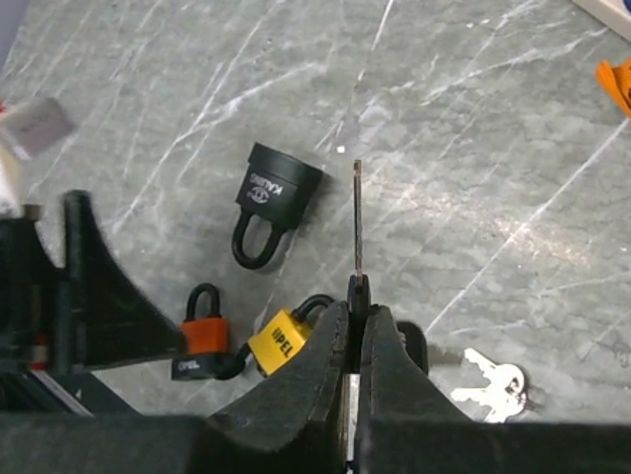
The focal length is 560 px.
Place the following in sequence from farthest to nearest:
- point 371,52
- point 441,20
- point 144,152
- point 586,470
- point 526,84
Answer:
point 144,152, point 371,52, point 441,20, point 526,84, point 586,470

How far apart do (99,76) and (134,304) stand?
342 mm

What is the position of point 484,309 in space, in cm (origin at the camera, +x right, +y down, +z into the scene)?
(10.1, 4.3, 32.5)

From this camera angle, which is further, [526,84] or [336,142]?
[336,142]

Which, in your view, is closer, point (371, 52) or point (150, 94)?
point (371, 52)

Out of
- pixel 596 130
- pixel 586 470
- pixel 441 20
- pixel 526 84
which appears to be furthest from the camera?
pixel 441 20

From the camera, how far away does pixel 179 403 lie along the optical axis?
450 mm

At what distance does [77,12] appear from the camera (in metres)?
0.646

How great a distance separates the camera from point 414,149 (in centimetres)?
37.3

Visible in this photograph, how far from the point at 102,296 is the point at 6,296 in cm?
4.6

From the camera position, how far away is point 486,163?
34.2 centimetres

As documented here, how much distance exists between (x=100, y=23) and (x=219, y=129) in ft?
0.775

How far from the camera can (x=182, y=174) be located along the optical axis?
1.636 ft

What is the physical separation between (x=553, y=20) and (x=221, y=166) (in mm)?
273

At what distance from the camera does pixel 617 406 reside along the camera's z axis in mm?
274

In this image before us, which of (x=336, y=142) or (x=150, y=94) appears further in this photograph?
(x=150, y=94)

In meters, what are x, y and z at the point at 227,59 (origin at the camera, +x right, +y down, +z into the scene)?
(-0.074, -0.152, 0.495)

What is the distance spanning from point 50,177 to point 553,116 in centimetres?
50.5

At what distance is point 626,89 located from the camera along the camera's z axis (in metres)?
0.261

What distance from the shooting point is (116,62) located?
587 millimetres

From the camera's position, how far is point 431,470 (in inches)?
1.23

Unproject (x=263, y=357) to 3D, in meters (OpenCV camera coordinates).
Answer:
(-0.033, 0.079, 0.373)

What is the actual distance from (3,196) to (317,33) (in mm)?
251
